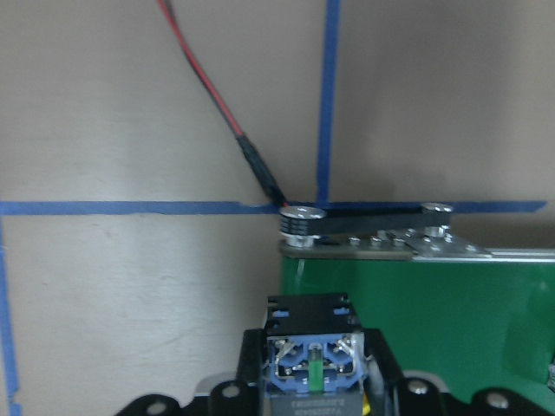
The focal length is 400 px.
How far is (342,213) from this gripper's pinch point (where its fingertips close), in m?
0.11

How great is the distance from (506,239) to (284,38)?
0.785 ft

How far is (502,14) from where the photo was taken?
29.4 cm

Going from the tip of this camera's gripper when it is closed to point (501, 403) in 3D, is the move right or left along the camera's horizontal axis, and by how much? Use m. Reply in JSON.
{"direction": "right", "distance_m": 0.044}

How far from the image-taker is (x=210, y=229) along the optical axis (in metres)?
0.30

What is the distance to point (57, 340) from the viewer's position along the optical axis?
1.021 feet

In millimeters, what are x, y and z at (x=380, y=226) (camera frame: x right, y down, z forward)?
(64, 11, 254)

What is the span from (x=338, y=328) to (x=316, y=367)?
1.5 cm

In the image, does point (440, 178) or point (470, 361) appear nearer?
point (470, 361)

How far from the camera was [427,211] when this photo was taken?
27.4cm

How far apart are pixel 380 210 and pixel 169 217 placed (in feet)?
0.50

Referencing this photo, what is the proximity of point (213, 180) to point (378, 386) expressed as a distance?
209 millimetres

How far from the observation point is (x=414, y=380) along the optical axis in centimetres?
11.6

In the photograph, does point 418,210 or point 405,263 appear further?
point 418,210

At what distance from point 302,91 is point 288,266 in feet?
0.43

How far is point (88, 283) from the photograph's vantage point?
304mm

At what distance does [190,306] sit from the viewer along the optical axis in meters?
0.32

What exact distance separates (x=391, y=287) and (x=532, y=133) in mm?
181

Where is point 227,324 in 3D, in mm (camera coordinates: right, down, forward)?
(-42, 92, 323)

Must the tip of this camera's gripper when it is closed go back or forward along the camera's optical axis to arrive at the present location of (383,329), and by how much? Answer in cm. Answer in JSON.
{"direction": "forward", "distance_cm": 9.7}

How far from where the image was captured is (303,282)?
9.59 inches

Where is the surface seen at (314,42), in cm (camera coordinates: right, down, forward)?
(2.4, -11.8, 28.5)

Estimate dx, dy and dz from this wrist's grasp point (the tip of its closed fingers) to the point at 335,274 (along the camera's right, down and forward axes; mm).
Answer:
(21, -18, 84)

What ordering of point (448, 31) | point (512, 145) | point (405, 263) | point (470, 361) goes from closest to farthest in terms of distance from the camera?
1. point (405, 263)
2. point (470, 361)
3. point (448, 31)
4. point (512, 145)

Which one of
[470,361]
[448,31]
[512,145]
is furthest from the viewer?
[512,145]

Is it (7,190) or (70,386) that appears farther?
(70,386)

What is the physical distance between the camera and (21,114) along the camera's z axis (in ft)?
0.90
